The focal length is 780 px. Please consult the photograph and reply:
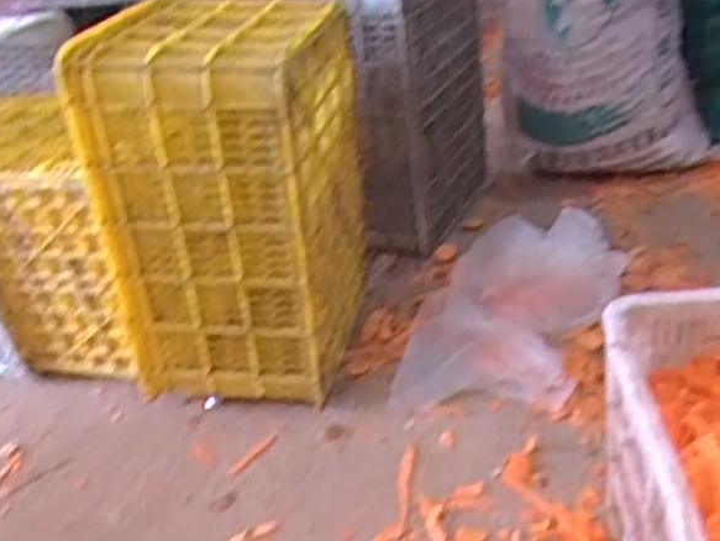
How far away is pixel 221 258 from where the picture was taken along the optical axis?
1.020 m

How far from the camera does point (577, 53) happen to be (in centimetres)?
147.8

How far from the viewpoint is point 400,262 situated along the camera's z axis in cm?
142.4

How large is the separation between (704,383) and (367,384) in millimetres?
496

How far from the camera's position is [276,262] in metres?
1.017

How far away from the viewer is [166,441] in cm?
111.9

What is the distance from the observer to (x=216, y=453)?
3.618 ft

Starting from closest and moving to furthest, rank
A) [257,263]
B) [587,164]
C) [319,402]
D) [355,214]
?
[257,263] < [319,402] < [355,214] < [587,164]

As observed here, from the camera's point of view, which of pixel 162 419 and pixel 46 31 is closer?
pixel 162 419

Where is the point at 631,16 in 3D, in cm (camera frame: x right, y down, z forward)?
(51.7, -48.4, 145.5)

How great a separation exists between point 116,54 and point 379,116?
52.4 centimetres

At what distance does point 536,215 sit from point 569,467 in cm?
71.9

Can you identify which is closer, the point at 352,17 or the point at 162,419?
the point at 162,419

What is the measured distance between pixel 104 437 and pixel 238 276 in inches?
13.28

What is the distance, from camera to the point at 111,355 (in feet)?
3.938

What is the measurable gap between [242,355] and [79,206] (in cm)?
29.1

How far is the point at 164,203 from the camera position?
0.994m

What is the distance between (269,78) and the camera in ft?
2.916

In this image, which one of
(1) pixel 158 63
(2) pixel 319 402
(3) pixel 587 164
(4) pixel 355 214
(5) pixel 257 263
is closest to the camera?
(1) pixel 158 63

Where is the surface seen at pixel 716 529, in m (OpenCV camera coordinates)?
(0.299, 0.217, 0.643)

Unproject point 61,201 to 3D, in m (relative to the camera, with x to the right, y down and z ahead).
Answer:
(-0.393, -0.091, 1.054)

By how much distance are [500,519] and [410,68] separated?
2.421 ft

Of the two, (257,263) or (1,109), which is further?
(1,109)
